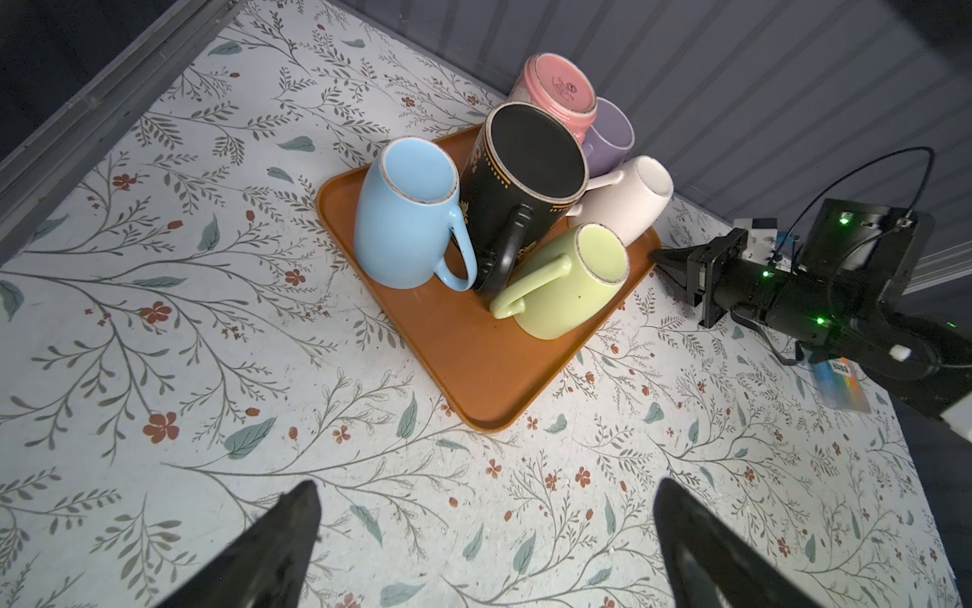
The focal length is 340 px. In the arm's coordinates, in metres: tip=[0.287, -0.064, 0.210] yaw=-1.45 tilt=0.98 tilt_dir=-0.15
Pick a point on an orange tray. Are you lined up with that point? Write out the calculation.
Orange tray: at (491, 366)
Where the gripper would land if lowered vertically: (386, 492)
Offset right in the image ≈ 0.085 m
Offset up in the image ≈ 0.100 m
Image right, in the arm's axes = (cos(yaw), sin(yaw)) = (cos(-1.45), sin(-1.45)) = (0.121, -0.993)
Image up, in the arm's axes = (-sin(yaw), cos(yaw)) = (0.993, 0.121)
Move = offset right * image right + offset up * image up = 0.085 * (0.121, -0.993) + 0.100 * (0.993, 0.121) = (0.110, -0.072) m
Target = tip + move = (0.287, -0.064) + (0.110, -0.072) = (0.397, -0.136) m
Distance to move = sqrt(0.110^2 + (-0.072)^2) = 0.131 m
Lined up (within 0.02 m)? 0.131 >= 0.02, so no
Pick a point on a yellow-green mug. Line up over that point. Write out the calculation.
Yellow-green mug: at (572, 275)
Where the gripper would land if lowered vertically: (386, 492)
Offset right in the image ≈ 0.119 m
Offset up in the image ≈ 0.150 m
Image right, in the arm's axes = (cos(yaw), sin(yaw)) = (cos(-1.45), sin(-1.45)) = (0.121, -0.993)
Image up, in the arm's axes = (-sin(yaw), cos(yaw)) = (0.993, 0.121)
Move = offset right * image right + offset up * image up = 0.119 * (0.121, -0.993) + 0.150 * (0.993, 0.121) = (0.163, -0.100) m
Target = tip + move = (0.287, -0.064) + (0.163, -0.100) = (0.450, -0.164) m
Distance to move = sqrt(0.163^2 + (-0.100)^2) = 0.191 m
Lined up before the move (within 0.02 m)? 0.191 >= 0.02, so no
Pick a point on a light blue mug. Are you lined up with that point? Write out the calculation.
Light blue mug: at (410, 216)
Where the gripper would land if lowered vertically: (386, 492)
Offset right in the image ≈ -0.016 m, after correcting for the viewing angle (in raw pixels, the point is right of the landing spot)
Offset up in the image ≈ 0.164 m
Image right, in the arm's axes = (cos(yaw), sin(yaw)) = (cos(-1.45), sin(-1.45)) = (0.121, -0.993)
Image up, in the arm's axes = (-sin(yaw), cos(yaw)) = (0.993, 0.121)
Move = offset right * image right + offset up * image up = -0.016 * (0.121, -0.993) + 0.164 * (0.993, 0.121) = (0.161, 0.036) m
Target = tip + move = (0.287, -0.064) + (0.161, 0.036) = (0.448, -0.028) m
Distance to move = sqrt(0.161^2 + 0.036^2) = 0.165 m
Lined up (within 0.02 m)? 0.165 >= 0.02, so no
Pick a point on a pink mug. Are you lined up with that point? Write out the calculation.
Pink mug: at (552, 85)
Where the gripper would land if lowered vertically: (386, 492)
Offset right in the image ≈ 0.099 m
Offset up in the image ≈ 0.327 m
Image right, in the arm's axes = (cos(yaw), sin(yaw)) = (cos(-1.45), sin(-1.45)) = (0.121, -0.993)
Image up, in the arm's axes = (-sin(yaw), cos(yaw)) = (0.993, 0.121)
Move = offset right * image right + offset up * image up = 0.099 * (0.121, -0.993) + 0.327 * (0.993, 0.121) = (0.337, -0.059) m
Target = tip + move = (0.287, -0.064) + (0.337, -0.059) = (0.624, -0.123) m
Distance to move = sqrt(0.337^2 + (-0.059)^2) = 0.342 m
Lined up (within 0.02 m)? 0.342 >= 0.02, so no
